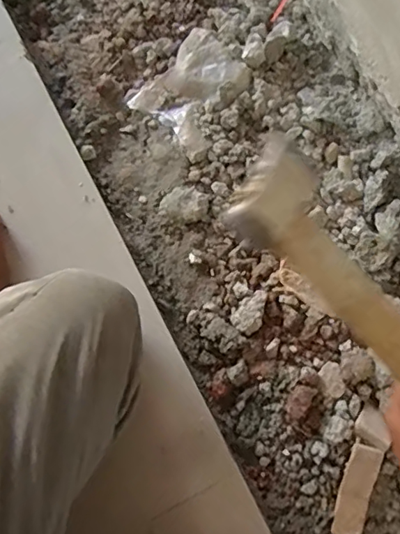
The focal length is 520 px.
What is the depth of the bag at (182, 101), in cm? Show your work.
Edge pixels: (212, 30), (141, 113)
True size ≈ 13.5 cm
Size in the image = √((212 - 141)² + (113 - 30)²) = 109 px
Depth = focal length · true size / size in the image = 520 · 13.5 / 109 = 64.4 cm
